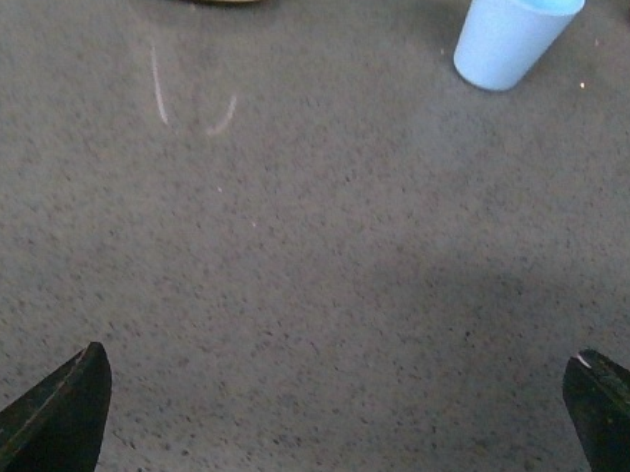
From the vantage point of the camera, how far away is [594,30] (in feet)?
1.880

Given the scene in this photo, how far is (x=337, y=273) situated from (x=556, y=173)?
0.204m

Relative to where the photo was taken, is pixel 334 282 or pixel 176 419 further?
pixel 334 282

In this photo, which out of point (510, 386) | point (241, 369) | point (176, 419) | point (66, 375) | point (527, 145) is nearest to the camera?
point (66, 375)

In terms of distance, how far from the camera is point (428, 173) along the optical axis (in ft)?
1.338

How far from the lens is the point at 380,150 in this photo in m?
0.411

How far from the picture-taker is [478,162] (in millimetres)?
426

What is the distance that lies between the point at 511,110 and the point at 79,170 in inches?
13.13

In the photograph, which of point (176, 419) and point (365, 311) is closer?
point (176, 419)

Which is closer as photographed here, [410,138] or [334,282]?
[334,282]

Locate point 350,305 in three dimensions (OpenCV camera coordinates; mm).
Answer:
(20, 40, 329)

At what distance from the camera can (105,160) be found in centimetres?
35.5

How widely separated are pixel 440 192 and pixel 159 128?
0.643 feet

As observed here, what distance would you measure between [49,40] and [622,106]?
1.536 feet

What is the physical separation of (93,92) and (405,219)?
0.230m

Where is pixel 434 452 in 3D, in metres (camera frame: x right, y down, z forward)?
(0.059, 0.108, 0.285)

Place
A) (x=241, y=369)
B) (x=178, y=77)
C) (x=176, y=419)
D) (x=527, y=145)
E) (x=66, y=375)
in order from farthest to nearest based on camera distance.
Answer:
(x=527, y=145) > (x=178, y=77) > (x=241, y=369) > (x=176, y=419) > (x=66, y=375)

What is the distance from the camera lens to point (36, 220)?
319mm

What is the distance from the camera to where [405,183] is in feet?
1.303

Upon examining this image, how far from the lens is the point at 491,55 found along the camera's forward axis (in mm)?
452

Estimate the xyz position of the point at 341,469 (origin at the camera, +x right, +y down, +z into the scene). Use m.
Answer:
(0.012, 0.112, 0.271)

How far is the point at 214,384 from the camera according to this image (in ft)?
0.928

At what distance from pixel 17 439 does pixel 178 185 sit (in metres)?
0.294
